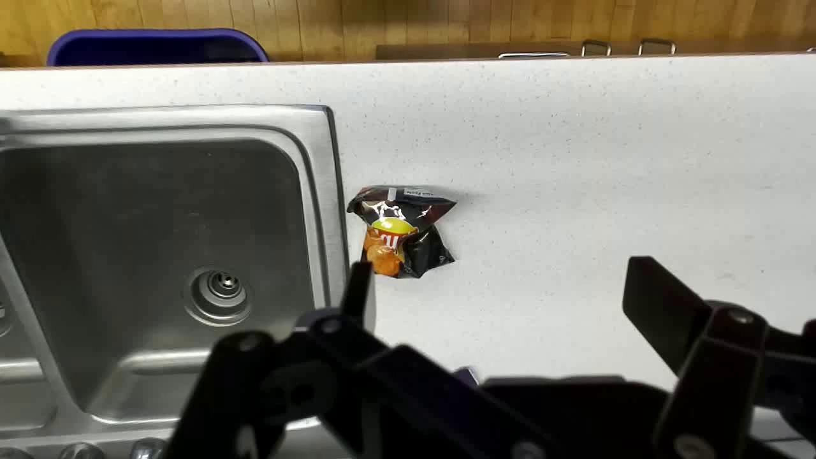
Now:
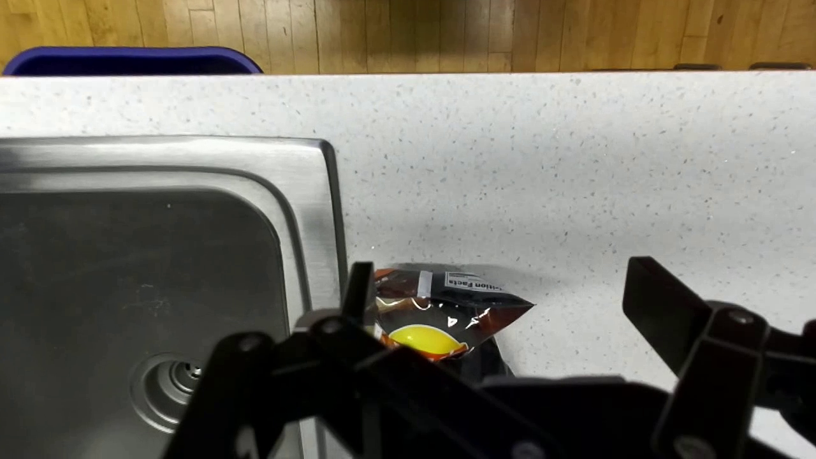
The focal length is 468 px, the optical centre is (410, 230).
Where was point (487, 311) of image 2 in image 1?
[429, 208]
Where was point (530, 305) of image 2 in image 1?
[454, 202]
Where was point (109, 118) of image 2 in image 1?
[188, 94]
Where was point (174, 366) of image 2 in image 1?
[211, 276]
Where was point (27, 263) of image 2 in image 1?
[104, 200]
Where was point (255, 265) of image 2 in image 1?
[273, 197]
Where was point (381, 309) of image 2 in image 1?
[366, 209]
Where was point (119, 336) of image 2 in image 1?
[172, 253]
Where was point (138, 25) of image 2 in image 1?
[135, 0]
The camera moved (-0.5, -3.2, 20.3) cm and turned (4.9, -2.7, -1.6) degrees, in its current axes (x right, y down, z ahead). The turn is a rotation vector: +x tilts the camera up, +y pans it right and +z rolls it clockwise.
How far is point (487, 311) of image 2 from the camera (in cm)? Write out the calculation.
Same point in image 1: (429, 208)
Lens distortion: small
Corrected for the turn = (429, 208) rotated by (-4.9, 2.7, 1.6) degrees = (451, 249)
Parallax in y = 249 - 311 = -62 px
Pixels from centre = 249 - 230 = 19 px
Depth = (focal length · move down - pixels from centre · move ahead) / parallax = (468 · (-3.2) - 19 · 20.3) / (-62) = (-1497.6 - 385.7) / (-62) = -1883.3 / (-62) = 30.4 cm
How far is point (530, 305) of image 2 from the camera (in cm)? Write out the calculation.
Same point in image 1: (454, 202)
Lens distortion: small
Corrected for the turn = (454, 202) rotated by (-4.9, 2.7, 1.6) degrees = (477, 244)
Parallax in y = 244 - 305 = -61 px
Pixels from centre = 244 - 230 = 14 px
Depth = (focal length · move down - pixels from centre · move ahead) / parallax = (468 · (-3.2) - 14 · 20.3) / (-61) = (-1497.6 - 284.2) / (-61) = -1781.8 / (-61) = 29.2 cm
